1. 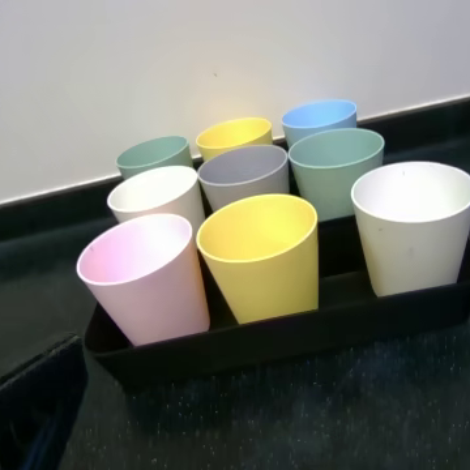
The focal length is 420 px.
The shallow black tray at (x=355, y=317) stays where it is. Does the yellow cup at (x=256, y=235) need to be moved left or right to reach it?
right
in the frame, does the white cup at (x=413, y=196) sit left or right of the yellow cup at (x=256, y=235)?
right
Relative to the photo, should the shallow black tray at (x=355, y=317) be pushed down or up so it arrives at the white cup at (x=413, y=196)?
up
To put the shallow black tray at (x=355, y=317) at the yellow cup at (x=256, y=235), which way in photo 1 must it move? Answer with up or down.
up
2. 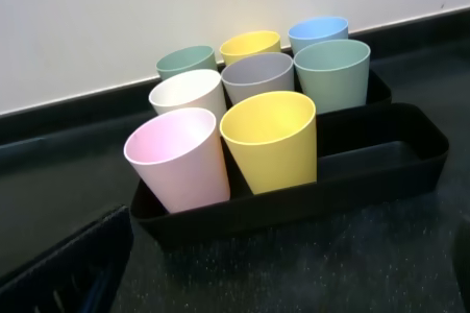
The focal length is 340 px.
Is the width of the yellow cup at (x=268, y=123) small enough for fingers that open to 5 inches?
yes
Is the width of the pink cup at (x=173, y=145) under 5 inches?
yes
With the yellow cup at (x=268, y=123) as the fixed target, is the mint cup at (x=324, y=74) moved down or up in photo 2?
down
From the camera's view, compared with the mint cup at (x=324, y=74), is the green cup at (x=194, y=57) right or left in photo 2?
left
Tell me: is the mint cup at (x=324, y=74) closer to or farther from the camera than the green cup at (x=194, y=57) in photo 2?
closer
